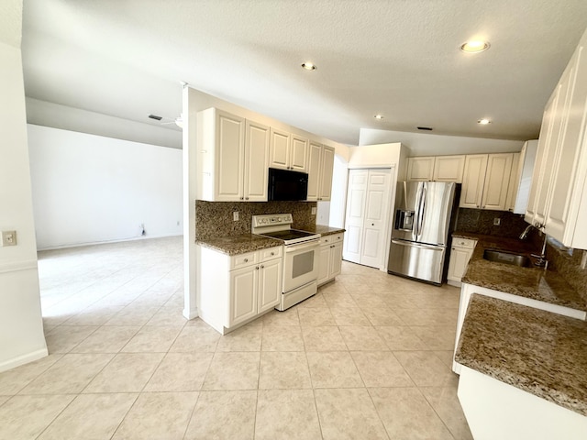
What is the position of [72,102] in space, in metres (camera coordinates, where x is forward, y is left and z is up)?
(5.22, 4.89, 2.61)

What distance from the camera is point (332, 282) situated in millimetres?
4082

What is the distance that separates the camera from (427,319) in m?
3.03

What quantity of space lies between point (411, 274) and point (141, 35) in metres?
4.94

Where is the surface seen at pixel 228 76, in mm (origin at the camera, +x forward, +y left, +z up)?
(2826, 776, 1723)

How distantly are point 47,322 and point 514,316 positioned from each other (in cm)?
418

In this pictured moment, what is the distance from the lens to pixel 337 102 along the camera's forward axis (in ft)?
10.8

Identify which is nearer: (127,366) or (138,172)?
(127,366)

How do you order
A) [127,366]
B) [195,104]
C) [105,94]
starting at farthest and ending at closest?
[105,94], [195,104], [127,366]

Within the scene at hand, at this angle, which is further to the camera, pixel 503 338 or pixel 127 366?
pixel 127 366

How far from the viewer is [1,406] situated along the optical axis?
5.20 feet

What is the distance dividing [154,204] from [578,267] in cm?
798

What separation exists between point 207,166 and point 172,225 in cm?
564

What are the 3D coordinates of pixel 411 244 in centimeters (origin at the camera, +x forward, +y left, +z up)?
(425, -213, -44)

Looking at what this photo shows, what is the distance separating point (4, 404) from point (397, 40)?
3.76 metres

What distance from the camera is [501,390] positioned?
986 mm

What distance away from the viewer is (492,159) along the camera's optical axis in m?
3.95

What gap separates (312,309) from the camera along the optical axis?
3.13 meters

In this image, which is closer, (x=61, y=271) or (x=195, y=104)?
(x=195, y=104)

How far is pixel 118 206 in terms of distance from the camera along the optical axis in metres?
6.14

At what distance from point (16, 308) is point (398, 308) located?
399cm

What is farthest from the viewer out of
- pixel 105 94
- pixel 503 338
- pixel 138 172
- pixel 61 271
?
pixel 138 172

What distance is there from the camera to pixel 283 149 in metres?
3.08
